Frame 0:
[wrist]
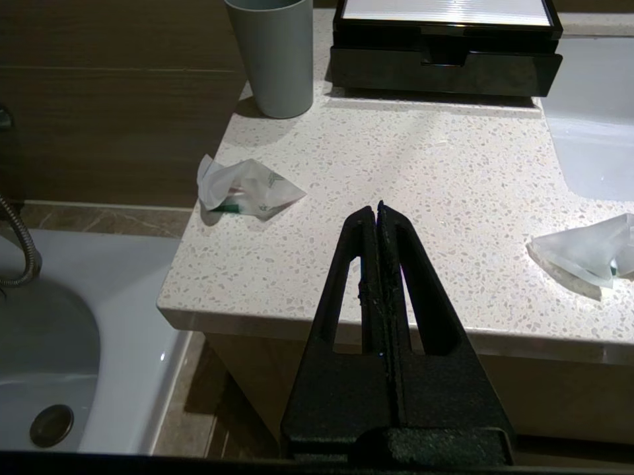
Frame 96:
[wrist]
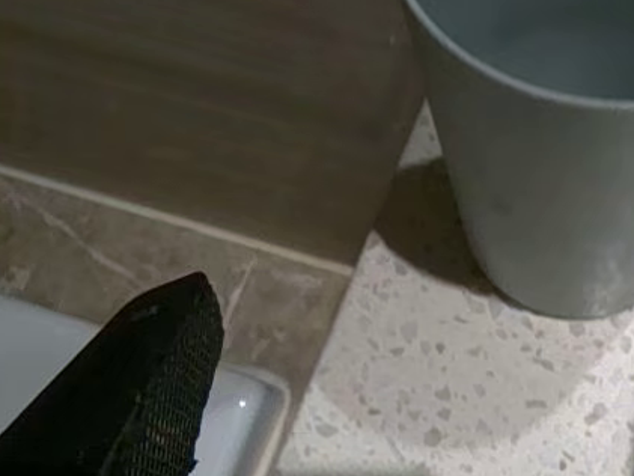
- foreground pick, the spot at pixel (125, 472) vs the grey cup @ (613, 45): The spot at pixel (125, 472).
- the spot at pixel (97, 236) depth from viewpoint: 59.3 cm.
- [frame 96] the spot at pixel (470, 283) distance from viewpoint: 25.3 cm.
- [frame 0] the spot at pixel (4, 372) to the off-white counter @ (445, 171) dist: 103.2 cm.
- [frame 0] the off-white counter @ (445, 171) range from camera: 37.1 cm.
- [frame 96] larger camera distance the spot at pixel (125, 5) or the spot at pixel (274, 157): The spot at pixel (274, 157).
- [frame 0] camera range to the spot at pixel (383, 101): 44.0 cm.
